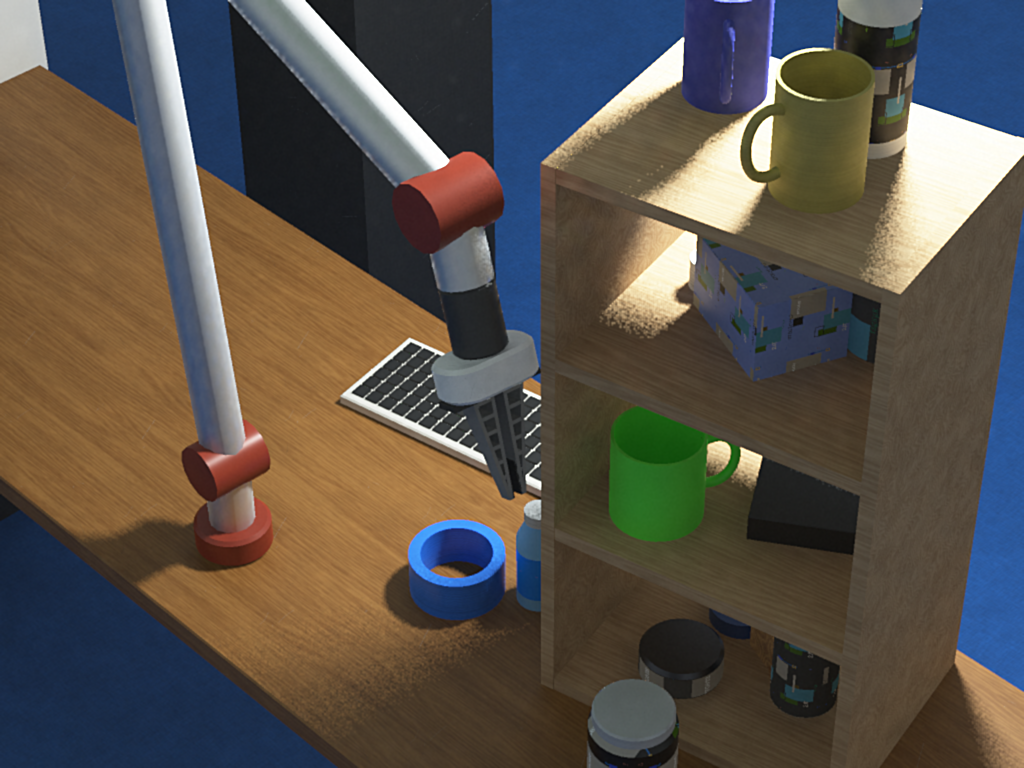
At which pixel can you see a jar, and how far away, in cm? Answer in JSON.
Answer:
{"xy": [633, 727], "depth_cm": 223.5}

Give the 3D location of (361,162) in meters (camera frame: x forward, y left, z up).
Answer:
(3.542, 0.216, 0.318)

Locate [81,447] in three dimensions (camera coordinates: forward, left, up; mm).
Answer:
(2760, 482, -71)

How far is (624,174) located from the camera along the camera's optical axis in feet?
6.763

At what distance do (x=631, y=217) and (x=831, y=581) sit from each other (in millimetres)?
383

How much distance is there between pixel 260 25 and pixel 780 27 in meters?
2.745

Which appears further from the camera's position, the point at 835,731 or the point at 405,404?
the point at 405,404

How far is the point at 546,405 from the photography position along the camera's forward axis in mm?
2239

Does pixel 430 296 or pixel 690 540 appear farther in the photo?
pixel 430 296

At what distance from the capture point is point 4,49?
130.80 inches

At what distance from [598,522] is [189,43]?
256.5 centimetres

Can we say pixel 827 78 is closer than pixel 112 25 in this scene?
Yes

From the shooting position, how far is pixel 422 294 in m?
3.783

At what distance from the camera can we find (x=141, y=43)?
2270 mm

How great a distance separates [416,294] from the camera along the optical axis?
3772 millimetres

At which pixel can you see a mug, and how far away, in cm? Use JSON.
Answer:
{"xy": [666, 485], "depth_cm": 226.8}

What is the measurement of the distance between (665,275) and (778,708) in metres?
0.454

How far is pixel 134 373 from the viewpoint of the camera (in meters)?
2.861

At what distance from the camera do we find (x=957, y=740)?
7.913 feet
